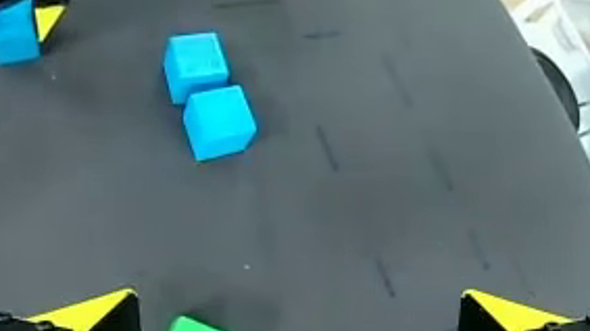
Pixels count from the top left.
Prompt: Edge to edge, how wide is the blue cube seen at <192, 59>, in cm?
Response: 3.5 centimeters

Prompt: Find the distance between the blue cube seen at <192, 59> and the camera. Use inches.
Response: 9.5 inches

